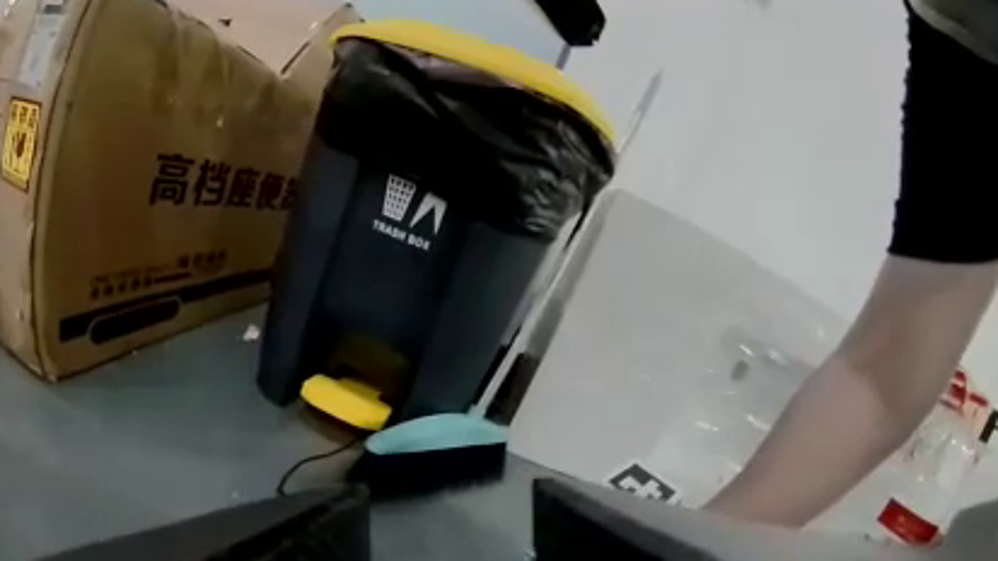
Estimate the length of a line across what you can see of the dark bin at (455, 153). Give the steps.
True size ≈ 31.8 cm
Edges: (298, 200), (539, 262)
Size in pixels = √((539 - 298)² + (262 - 200)²) = 249 px
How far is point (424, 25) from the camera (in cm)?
36.0
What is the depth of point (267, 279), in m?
0.801
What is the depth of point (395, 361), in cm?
51.0
